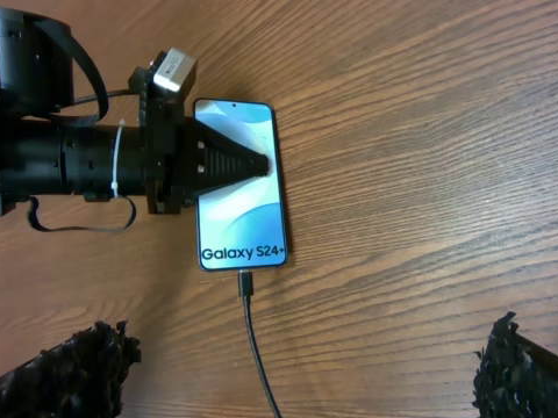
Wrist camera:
(1) How much more must the gripper move forward for its fingers to be level with the phone?
[A] 8.6 inches
[B] 16.4 inches
Solution: [A]
(2) What lateral offset do the fingertips have to make up to be aligned with the phone?
[A] left: 2.3 inches
[B] right: 2.3 inches
Solution: [A]
